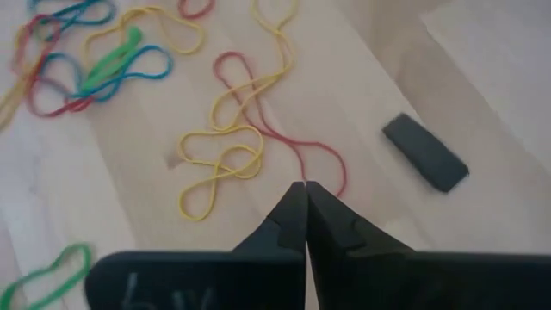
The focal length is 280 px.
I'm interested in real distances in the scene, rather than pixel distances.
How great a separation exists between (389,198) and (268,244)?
16.1 cm

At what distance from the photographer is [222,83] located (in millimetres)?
233

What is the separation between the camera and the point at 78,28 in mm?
262

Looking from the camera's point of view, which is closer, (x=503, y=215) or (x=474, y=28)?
(x=503, y=215)

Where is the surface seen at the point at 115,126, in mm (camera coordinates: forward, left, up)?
(235, 134, 24)

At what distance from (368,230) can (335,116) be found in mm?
157

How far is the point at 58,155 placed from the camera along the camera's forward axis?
0.771 ft

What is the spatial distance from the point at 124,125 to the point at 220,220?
0.384ft

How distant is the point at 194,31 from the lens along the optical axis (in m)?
0.248

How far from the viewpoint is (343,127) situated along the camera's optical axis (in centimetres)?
21.4

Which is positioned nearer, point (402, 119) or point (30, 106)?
point (402, 119)

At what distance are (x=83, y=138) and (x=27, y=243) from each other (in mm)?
93

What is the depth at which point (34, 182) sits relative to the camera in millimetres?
232

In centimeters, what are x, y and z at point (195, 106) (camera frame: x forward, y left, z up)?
(23.1, 6.5, 3.9)

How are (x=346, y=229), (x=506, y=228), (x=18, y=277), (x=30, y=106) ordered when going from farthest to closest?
1. (x=30, y=106)
2. (x=18, y=277)
3. (x=506, y=228)
4. (x=346, y=229)

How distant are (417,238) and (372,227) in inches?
5.77

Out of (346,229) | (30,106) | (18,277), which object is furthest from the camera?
(30,106)

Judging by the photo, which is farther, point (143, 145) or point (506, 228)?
point (143, 145)

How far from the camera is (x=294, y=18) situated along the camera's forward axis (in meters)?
0.240

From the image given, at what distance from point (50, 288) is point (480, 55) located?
0.377m

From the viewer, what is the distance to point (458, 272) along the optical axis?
34 mm

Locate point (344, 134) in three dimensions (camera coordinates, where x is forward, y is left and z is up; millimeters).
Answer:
(213, -54, 15)

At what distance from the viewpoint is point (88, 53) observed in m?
0.255
